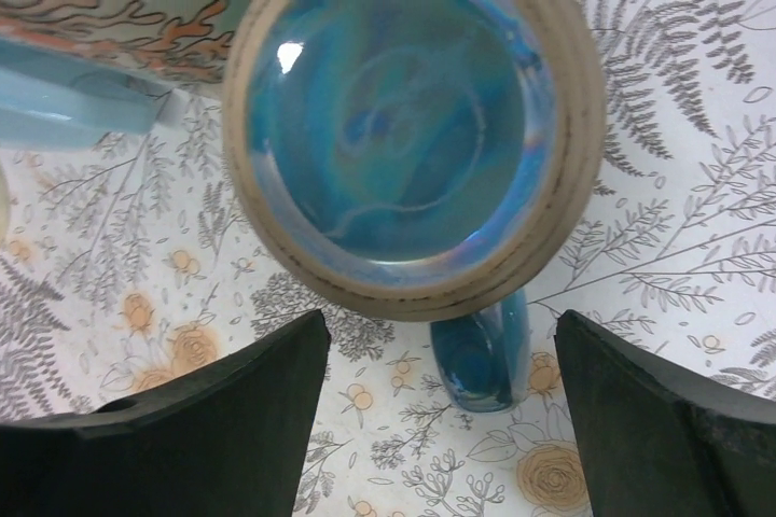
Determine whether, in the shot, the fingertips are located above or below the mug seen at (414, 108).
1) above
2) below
2

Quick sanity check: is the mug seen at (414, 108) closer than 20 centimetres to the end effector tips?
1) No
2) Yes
2

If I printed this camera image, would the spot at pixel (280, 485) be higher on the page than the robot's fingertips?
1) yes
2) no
2

